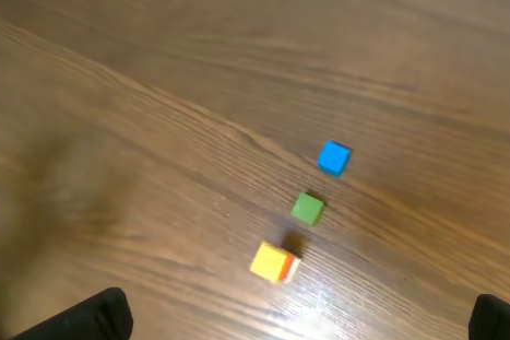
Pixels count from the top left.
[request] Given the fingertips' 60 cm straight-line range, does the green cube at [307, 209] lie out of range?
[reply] no
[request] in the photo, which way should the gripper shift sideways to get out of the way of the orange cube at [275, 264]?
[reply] right
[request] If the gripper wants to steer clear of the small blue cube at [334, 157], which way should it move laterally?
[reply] left
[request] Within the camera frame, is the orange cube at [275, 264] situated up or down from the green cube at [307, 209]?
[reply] down
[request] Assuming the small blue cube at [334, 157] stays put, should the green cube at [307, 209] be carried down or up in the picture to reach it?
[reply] up
